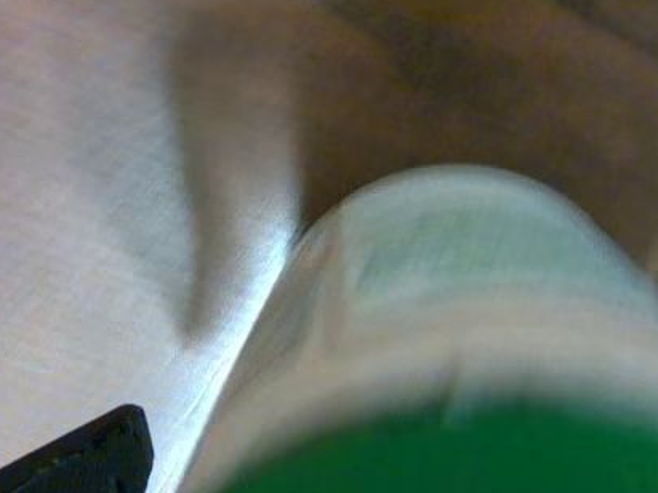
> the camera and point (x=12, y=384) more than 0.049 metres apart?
Yep.
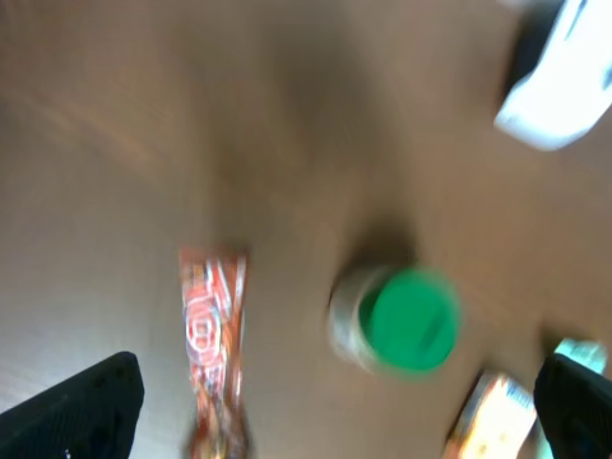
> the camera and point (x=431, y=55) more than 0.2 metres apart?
Yep.
